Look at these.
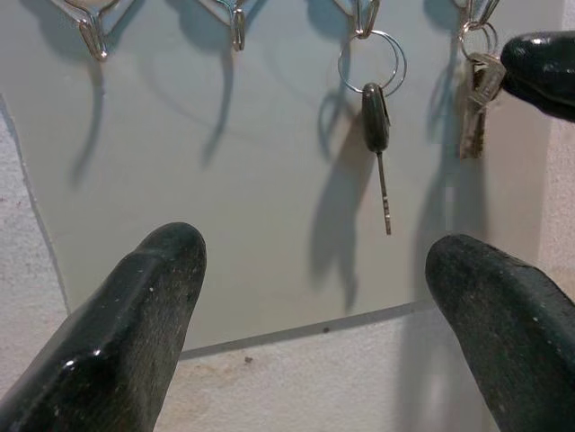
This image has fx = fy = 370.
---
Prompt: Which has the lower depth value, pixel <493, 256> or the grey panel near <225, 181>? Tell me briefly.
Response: Pretty sure it's pixel <493, 256>.

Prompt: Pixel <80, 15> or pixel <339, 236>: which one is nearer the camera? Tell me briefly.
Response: I'd say pixel <80, 15>.

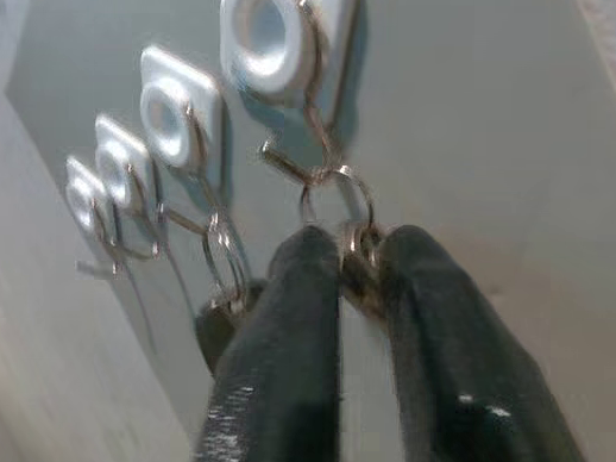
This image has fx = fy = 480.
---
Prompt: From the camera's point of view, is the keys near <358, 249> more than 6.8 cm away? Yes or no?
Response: Yes.

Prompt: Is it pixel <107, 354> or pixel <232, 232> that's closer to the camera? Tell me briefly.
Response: Pixel <232, 232>, by the look of it.

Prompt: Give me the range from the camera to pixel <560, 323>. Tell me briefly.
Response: Close to 9.1 cm.

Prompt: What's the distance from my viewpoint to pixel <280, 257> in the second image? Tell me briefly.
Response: Around 9.3 cm.

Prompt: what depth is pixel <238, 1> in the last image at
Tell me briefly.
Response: 11.3 cm, roughly.

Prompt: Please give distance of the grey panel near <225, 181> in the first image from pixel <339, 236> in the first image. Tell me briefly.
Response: Roughly 7.4 cm in a straight line.

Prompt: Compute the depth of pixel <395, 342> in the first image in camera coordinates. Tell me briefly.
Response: Maybe 25.3 cm.

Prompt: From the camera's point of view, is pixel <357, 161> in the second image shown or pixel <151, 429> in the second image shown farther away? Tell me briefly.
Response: That would be pixel <151, 429> in the second image shown.

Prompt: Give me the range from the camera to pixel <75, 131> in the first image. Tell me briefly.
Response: It's 17.4 cm away.

